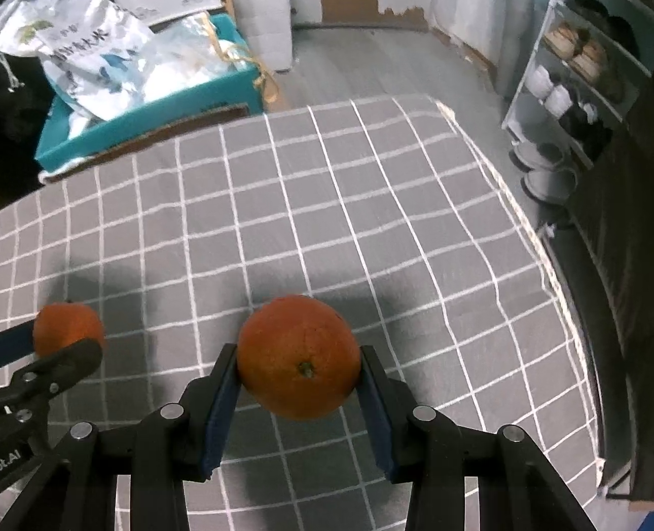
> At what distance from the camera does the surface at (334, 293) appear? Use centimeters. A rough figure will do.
21
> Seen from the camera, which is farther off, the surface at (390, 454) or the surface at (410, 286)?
surface at (410, 286)
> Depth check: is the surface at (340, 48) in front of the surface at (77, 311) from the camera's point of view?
no
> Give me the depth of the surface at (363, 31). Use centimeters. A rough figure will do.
120
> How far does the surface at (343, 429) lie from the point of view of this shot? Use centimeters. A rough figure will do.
17
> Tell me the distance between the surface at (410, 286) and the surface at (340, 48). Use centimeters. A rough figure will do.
129
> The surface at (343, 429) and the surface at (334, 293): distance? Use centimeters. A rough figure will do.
9
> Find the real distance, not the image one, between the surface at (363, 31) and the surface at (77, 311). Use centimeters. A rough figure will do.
162
